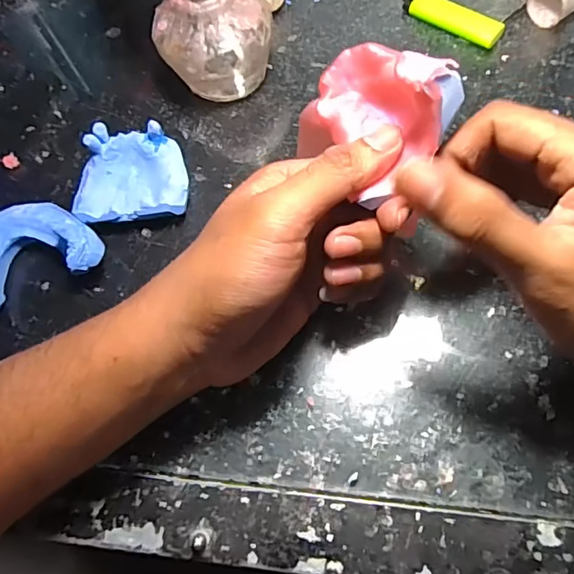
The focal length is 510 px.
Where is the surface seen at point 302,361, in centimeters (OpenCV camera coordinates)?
(1.0, 3.8, 27.3)

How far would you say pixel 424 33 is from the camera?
354 mm

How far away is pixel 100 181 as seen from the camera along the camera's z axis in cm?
32.2

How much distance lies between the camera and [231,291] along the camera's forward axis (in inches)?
7.77

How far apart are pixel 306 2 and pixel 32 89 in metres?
0.213

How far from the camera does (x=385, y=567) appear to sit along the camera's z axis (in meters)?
0.232

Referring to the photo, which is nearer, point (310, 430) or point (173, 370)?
point (173, 370)

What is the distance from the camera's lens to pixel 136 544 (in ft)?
0.829

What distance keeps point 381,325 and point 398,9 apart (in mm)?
251

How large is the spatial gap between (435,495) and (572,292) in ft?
0.400

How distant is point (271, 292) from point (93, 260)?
0.136 metres

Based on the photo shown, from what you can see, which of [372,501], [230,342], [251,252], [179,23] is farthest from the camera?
[179,23]

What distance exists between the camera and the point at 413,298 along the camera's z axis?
279mm

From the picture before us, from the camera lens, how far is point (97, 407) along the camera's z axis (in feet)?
0.700

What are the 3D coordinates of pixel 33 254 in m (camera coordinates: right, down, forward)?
(-0.152, -0.021, 0.329)

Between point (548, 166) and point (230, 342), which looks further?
point (230, 342)

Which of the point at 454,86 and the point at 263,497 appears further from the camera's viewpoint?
the point at 263,497

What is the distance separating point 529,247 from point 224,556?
0.190 m

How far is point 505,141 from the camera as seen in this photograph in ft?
0.620

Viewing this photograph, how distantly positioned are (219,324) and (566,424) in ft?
0.568

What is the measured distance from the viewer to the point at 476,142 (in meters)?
0.198

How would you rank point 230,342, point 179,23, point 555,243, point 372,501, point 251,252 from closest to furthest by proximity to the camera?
point 555,243
point 251,252
point 230,342
point 372,501
point 179,23

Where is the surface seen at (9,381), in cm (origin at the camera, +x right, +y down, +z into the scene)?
(-10.5, 3.5, 21.3)
